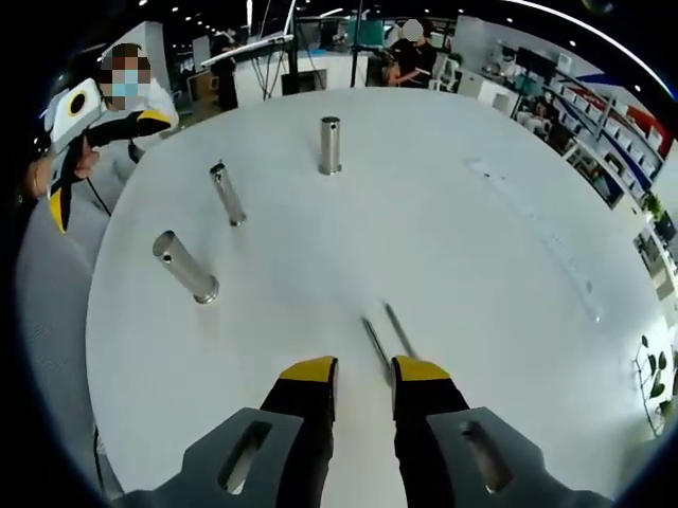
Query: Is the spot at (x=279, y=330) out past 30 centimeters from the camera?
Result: No.
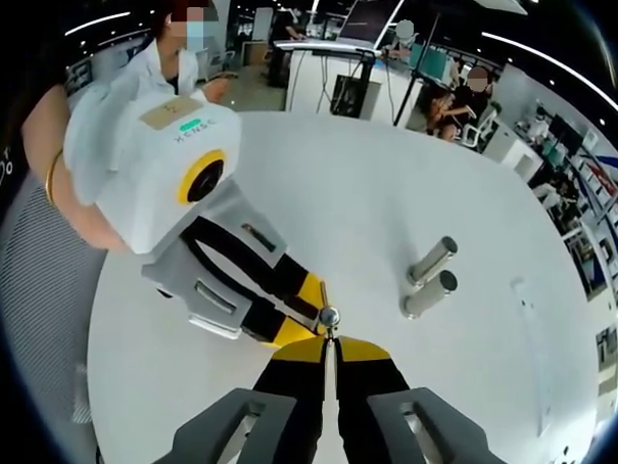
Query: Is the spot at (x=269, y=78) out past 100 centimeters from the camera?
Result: Yes.
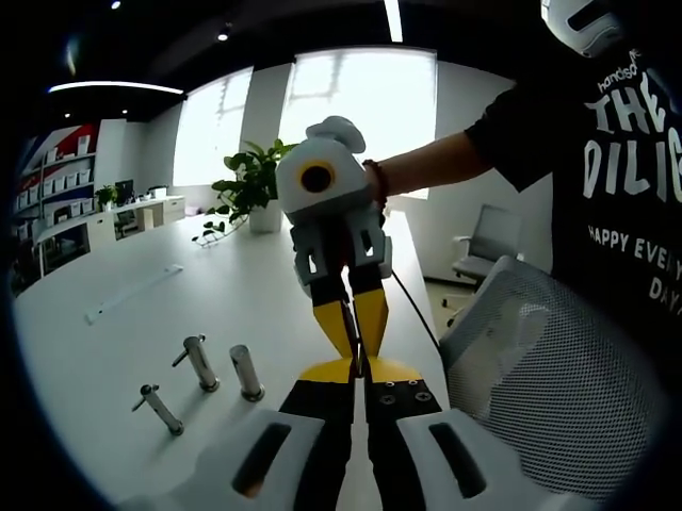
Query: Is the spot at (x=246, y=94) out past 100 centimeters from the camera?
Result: Yes.
